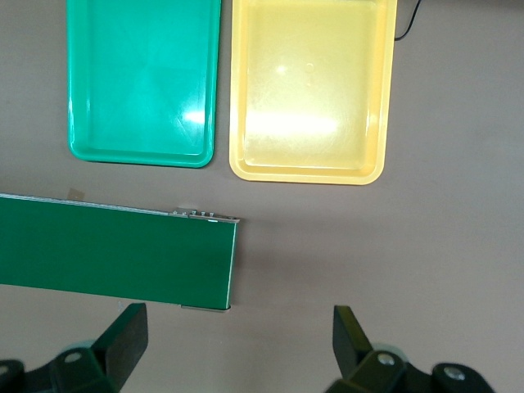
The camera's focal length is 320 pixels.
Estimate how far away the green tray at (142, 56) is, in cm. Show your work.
True size ≈ 25.1 cm
Edges: (69, 83), (215, 83)
Size in the image = 215 - 69 = 146 px
Distance from the camera = focal length × true size / size in the image = 320 × 25.1 / 146 = 55.0 cm
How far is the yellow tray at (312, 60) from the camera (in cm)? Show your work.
True size ≈ 26.7 cm
Edges: (231, 89), (389, 92)
Size in the image = √((389 - 231)² + (92 - 89)²) = 158 px
Distance from the camera = focal length × true size / size in the image = 320 × 26.7 / 158 = 54.1 cm
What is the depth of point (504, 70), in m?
0.546
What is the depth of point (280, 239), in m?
0.588
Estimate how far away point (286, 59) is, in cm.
54.7
